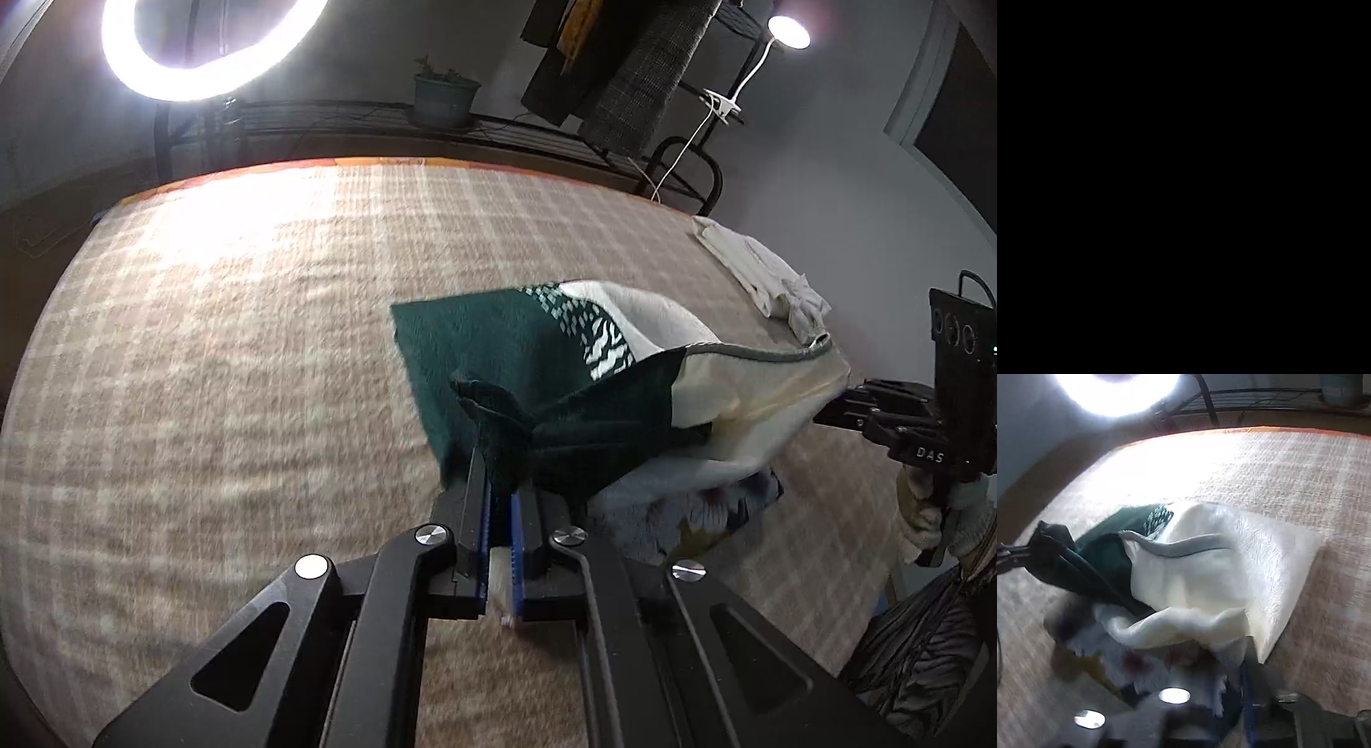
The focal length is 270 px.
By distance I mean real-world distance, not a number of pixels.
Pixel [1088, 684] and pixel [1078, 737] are 7.5 inches apart.
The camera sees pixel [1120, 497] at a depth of 17.4 inches.
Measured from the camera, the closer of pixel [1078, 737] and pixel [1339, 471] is pixel [1078, 737].
